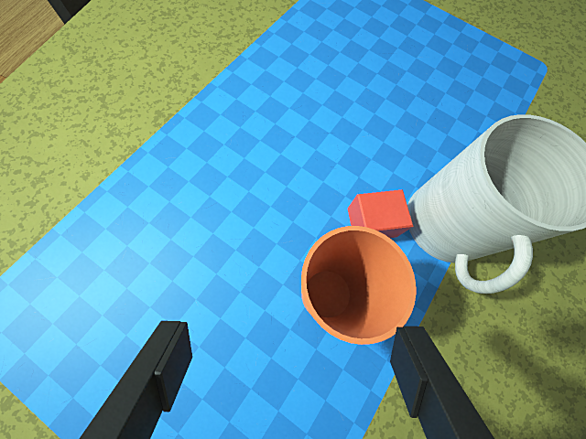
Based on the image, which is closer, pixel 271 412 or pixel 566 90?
pixel 271 412

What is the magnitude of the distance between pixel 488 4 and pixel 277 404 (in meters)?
0.595

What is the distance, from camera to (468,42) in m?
0.389

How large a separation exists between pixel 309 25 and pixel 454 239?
33.4 cm

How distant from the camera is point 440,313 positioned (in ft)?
0.878

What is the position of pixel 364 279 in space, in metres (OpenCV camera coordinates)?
(0.058, 0.049, 0.228)

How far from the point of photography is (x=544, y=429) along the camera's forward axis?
0.242m

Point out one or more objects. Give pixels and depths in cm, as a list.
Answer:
- block (381, 212): 25.4 cm
- mug (482, 216): 20.1 cm
- cup (358, 284): 24.2 cm

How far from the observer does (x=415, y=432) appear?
235 millimetres

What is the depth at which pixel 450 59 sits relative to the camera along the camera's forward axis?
14.81 inches

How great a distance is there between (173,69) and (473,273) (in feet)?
1.336

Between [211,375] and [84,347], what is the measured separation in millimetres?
110

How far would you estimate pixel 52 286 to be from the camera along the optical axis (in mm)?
252

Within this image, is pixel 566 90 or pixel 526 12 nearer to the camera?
pixel 566 90

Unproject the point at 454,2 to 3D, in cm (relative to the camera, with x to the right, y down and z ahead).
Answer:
(23.9, -32.2, 41.5)

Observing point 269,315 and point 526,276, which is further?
point 526,276

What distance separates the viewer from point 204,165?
0.301 meters

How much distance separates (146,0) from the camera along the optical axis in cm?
37.5
